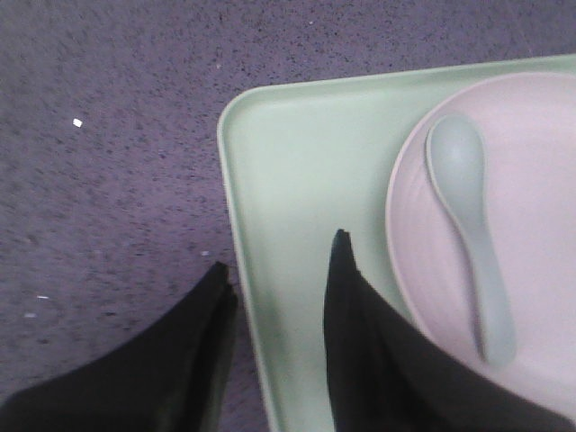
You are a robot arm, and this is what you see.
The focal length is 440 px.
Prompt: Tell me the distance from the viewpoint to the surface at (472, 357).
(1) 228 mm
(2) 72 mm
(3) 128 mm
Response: (1) 228 mm

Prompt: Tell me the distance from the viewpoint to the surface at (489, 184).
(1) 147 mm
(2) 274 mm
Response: (2) 274 mm

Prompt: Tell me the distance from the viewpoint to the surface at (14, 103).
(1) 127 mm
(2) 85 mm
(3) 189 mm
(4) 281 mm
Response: (4) 281 mm

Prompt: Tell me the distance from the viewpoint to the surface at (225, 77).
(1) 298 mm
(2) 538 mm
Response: (1) 298 mm

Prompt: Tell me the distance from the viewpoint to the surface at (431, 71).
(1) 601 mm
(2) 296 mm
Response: (2) 296 mm

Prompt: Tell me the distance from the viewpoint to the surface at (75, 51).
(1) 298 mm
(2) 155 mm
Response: (1) 298 mm

